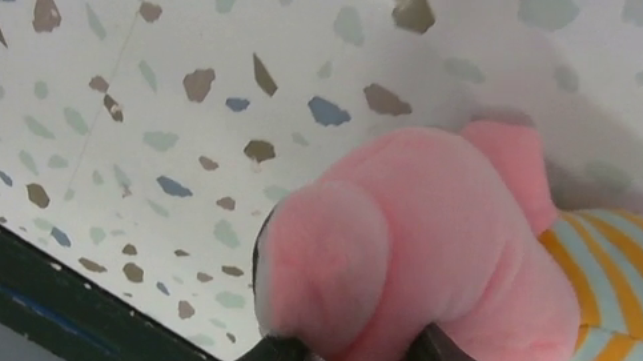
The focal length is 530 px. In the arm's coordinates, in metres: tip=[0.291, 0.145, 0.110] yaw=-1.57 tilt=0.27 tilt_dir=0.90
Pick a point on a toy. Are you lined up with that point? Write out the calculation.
Toy: pixel (431, 225)
Spot straight below the gripper: (359, 313)
Offset right in the picture: about 0.017 m
Offset up in the picture: about 0.027 m
Picture right, in the arm's axes = (cos(yaw), sin(yaw)) = (cos(-1.57), sin(-1.57)) = (0.001, -1.000)
Picture up, in the arm's axes = (-sin(yaw), cos(yaw)) = (1.000, 0.001)
Move = offset right * picture right + offset up * picture up = 0.017 * (0.001, -1.000) + 0.027 * (1.000, 0.001) = (0.027, -0.017) m
New position = tip + move = (0.291, 0.145) + (0.027, -0.017) = (0.318, 0.128) m
Distance to move = sqrt(0.027^2 + (-0.017)^2) = 0.032 m
Lined up (within 0.02 m)? 0.032 >= 0.02, so no
